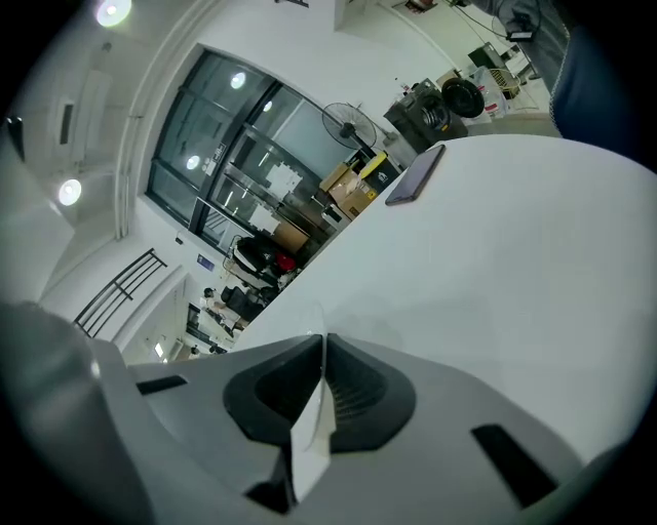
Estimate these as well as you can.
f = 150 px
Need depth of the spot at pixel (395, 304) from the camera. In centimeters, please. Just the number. 15.3
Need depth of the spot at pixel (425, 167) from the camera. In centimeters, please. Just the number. 22.6
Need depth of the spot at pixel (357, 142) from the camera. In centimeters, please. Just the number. 217.6
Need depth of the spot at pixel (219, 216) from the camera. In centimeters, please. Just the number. 288.8
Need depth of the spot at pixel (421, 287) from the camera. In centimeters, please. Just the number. 13.9
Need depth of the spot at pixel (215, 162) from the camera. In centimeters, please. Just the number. 220.8
